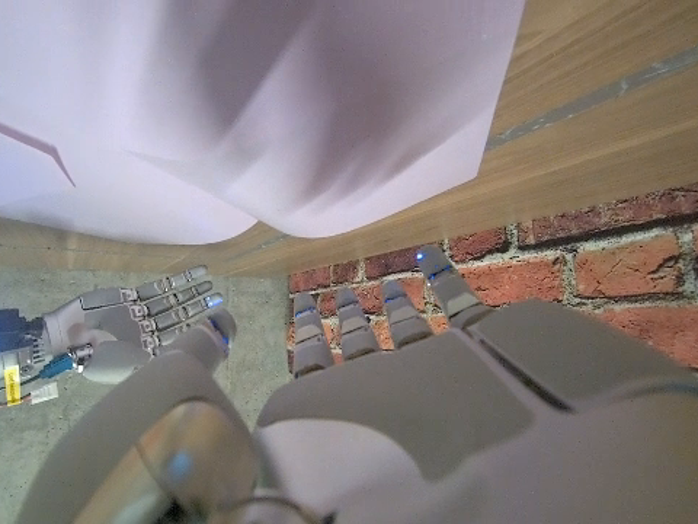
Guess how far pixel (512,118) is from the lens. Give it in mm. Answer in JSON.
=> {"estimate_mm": 221}
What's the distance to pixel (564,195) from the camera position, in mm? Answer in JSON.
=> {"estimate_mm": 388}
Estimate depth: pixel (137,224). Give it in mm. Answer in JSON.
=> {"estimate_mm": 345}
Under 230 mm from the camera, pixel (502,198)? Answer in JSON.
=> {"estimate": false}
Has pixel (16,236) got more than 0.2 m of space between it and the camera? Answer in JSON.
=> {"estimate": true}
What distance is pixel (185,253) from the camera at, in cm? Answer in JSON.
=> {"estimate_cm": 53.2}
